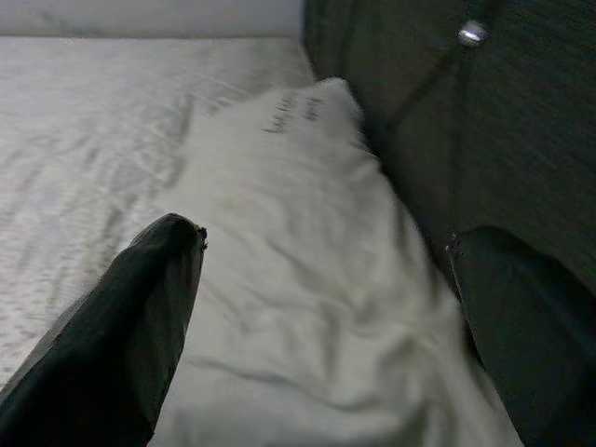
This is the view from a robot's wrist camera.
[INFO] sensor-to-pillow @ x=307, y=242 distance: 369 millimetres
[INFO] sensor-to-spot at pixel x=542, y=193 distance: 240 millimetres
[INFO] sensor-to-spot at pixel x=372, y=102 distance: 567 millimetres
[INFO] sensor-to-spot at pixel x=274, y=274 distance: 350 millimetres
